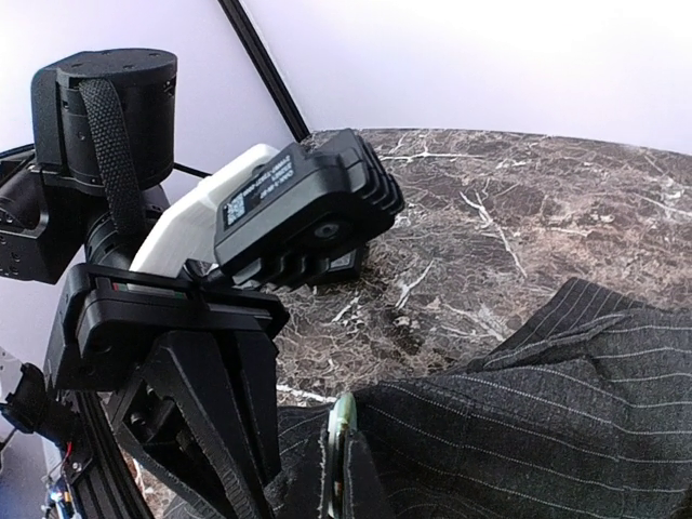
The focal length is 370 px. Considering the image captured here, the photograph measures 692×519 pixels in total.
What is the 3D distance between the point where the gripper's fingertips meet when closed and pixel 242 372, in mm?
48

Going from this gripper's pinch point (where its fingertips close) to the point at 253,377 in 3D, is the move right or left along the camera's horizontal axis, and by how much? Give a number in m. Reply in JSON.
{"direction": "left", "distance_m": 0.030}

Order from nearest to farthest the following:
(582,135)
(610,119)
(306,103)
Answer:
1. (610,119)
2. (582,135)
3. (306,103)

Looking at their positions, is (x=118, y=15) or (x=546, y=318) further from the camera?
(x=118, y=15)

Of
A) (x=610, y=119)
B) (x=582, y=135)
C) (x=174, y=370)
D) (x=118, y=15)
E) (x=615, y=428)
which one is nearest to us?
(x=174, y=370)

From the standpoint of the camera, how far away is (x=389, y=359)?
0.338 metres

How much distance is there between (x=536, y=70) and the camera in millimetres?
417

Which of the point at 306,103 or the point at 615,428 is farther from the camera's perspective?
the point at 306,103

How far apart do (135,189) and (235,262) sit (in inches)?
3.02

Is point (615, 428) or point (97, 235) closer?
point (97, 235)

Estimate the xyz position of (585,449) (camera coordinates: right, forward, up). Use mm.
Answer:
(169, 189, -128)

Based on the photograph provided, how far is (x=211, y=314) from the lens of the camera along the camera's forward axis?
0.432 ft

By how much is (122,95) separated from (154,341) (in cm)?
9.5

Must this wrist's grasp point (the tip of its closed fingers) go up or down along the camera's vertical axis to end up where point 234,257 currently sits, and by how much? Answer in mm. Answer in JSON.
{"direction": "up", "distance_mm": 53}

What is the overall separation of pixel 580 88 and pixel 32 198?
580 mm

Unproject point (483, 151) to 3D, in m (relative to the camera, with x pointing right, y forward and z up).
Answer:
(0.220, 0.508, 0.162)

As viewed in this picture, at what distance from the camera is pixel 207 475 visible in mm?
119

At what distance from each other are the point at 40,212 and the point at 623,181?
1.799ft

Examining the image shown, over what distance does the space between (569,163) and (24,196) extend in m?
0.552

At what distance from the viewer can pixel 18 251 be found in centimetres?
14.7

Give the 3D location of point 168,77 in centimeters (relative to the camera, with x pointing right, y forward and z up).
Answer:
(-7.1, 13.2, 7.7)

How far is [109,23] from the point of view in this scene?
501 millimetres

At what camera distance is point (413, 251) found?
426mm

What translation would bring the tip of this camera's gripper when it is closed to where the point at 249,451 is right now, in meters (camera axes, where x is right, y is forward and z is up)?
(-0.028, 0.011, -0.009)

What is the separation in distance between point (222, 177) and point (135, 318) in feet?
0.171

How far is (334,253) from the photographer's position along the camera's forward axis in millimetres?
121

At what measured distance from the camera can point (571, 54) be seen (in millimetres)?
364
